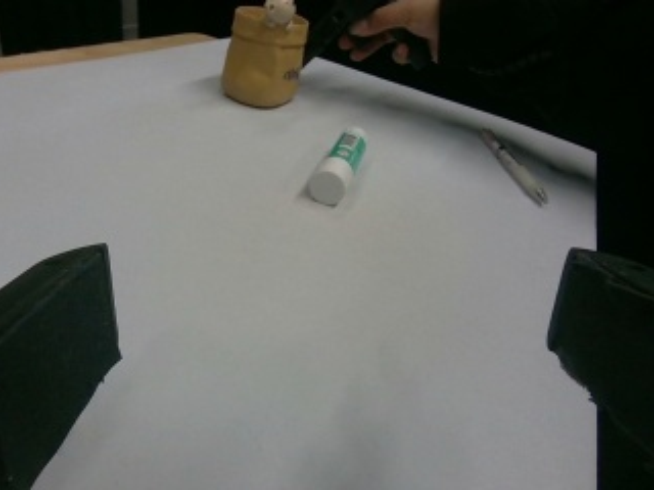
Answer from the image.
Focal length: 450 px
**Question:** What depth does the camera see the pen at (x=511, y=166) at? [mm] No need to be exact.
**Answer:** 437 millimeters

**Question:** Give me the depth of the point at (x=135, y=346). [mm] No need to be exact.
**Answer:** 182 millimeters

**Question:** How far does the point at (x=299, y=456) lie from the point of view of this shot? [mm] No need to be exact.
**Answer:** 161 millimeters

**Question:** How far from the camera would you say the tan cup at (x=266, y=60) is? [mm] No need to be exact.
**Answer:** 410 millimeters

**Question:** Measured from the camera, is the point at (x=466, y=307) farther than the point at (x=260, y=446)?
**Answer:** yes

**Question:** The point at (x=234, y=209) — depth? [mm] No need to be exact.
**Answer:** 282 millimeters

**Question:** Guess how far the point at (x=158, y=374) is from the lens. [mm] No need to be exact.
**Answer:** 173 millimeters

